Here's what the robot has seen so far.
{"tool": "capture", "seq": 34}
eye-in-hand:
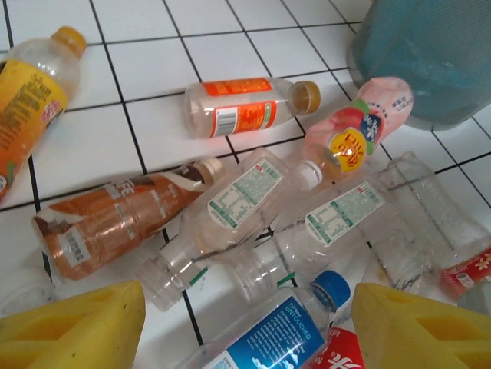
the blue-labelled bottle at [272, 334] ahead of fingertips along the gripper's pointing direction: 7.6 cm
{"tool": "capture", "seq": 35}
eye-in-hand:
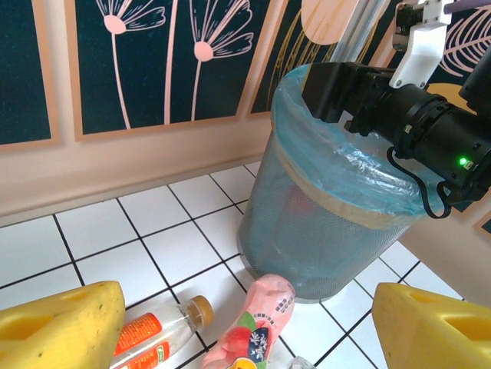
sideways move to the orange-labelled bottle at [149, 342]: left by 10.5 cm
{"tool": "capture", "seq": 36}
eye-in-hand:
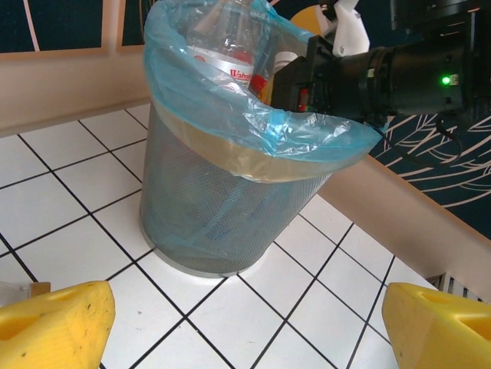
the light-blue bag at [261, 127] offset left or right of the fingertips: right by 1.0 cm
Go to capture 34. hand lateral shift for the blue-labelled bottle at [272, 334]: right by 1.8 cm
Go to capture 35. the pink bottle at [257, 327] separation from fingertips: 31.4 cm
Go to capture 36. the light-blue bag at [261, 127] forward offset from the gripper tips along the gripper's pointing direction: 14.7 cm
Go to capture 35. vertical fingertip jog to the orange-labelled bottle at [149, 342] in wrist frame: down by 22.7 cm
